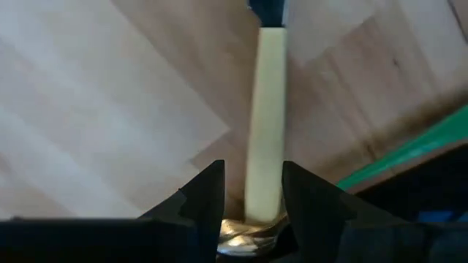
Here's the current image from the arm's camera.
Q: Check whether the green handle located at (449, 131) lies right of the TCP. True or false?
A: true
